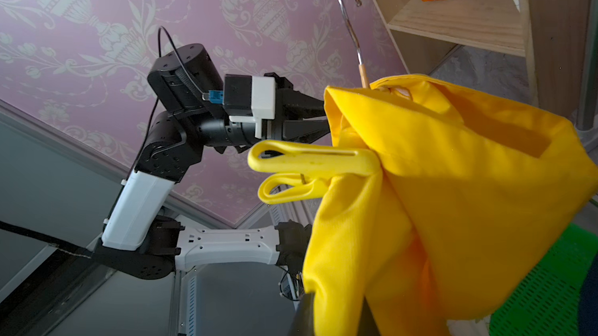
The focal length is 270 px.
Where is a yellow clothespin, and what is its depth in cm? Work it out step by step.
Location: (305, 168)
Endpoints: (270, 172), (376, 156)
Span in the image = √((376 - 270)² + (172 - 156)²) = 107 px
Actual span ≈ 4.2 cm
Distance = focal length × actual span / span in the image = 270 × 4.2 / 107 = 10.6 cm
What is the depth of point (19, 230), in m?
0.738
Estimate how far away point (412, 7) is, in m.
0.682
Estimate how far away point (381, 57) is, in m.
0.812
